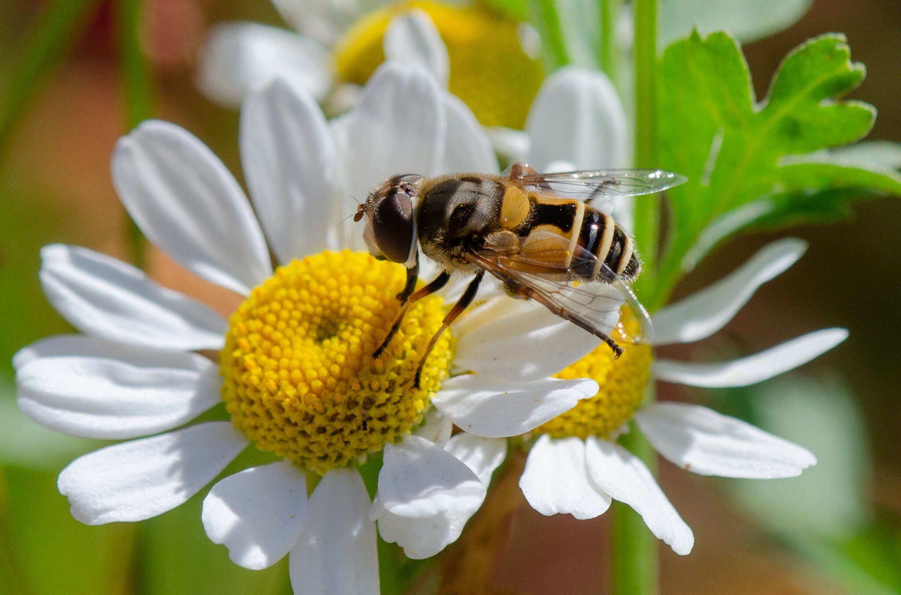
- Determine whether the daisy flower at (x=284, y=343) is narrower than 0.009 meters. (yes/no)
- No.
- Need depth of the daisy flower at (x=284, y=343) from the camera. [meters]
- The daisy flower at (x=284, y=343) sits about 0.053 meters away.
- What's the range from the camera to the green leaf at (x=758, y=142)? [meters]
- I'd say 0.054 meters.
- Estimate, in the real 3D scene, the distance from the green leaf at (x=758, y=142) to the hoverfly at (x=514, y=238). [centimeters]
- It's about 1.1 centimeters.
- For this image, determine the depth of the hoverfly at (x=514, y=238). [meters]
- The hoverfly at (x=514, y=238) sits about 0.053 meters away.
